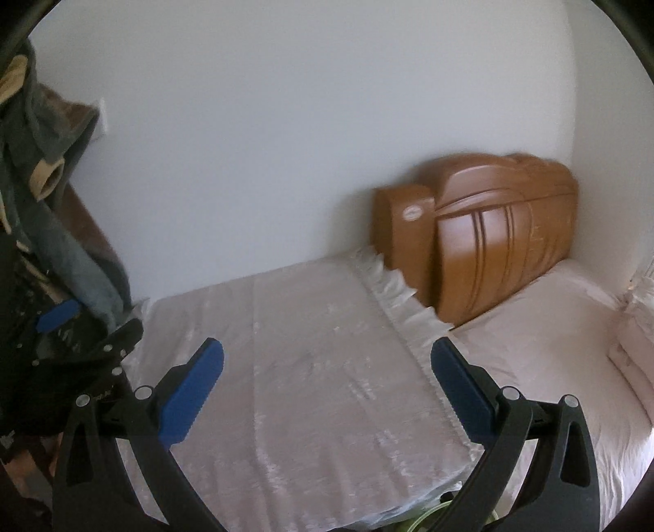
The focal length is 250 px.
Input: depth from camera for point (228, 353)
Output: 452 mm
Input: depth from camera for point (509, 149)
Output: 676 mm
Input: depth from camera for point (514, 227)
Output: 697 mm
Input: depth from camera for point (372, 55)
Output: 431 mm
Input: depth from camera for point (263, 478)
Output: 262 mm
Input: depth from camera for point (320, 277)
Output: 621 mm
